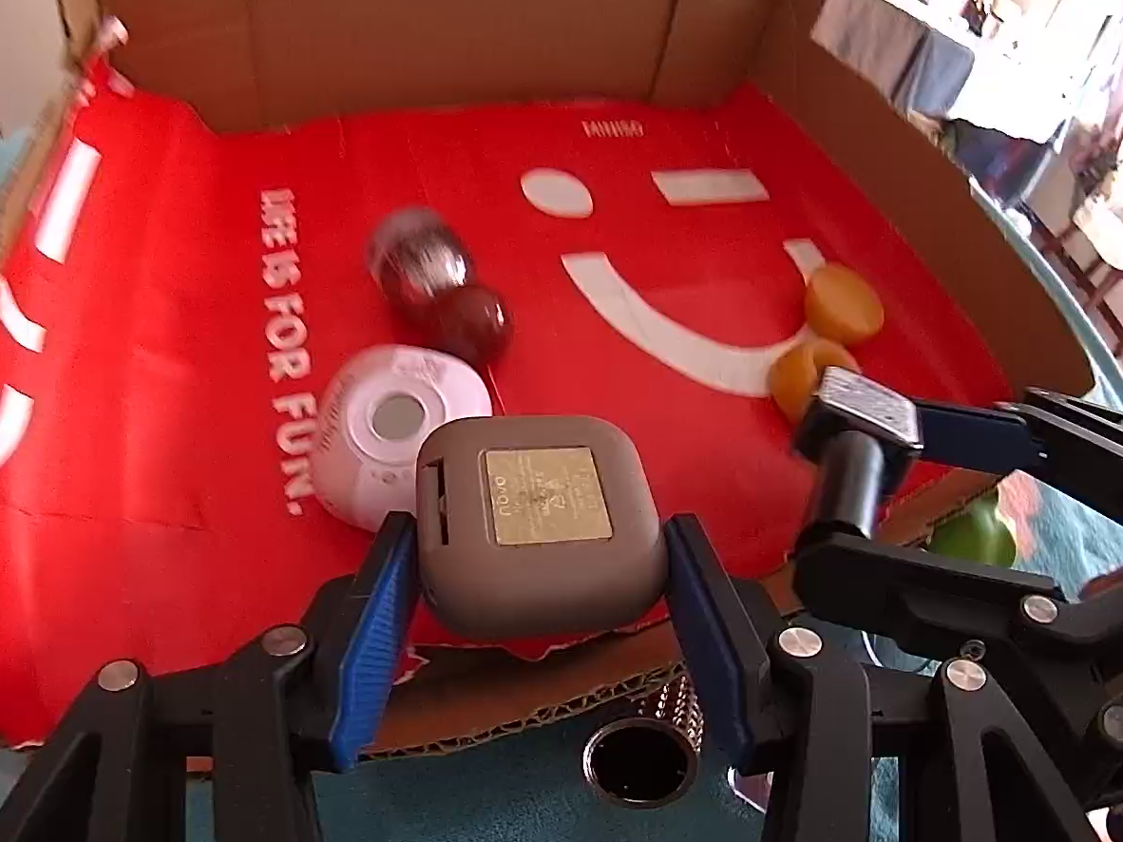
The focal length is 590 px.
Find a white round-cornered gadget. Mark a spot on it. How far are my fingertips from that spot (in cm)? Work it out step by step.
Where the fingertips would meet: at (537, 532), depth ≈ 13.1 cm
White round-cornered gadget: at (382, 404), depth ≈ 14.5 cm
Ahead = object depth - fingertip depth = 14.5 - 13.1 = 1.4 cm
Right of the fingertips ≈ -3.9 cm
Down from the fingertips ≈ -2.8 cm
Total distance = √(ahead² + right² + down²) = √(1.4² + (-3.9)² + (-2.8)²) = 5.0 cm
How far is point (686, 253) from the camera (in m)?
0.243
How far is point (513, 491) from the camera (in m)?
0.110
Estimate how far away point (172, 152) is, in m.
0.197
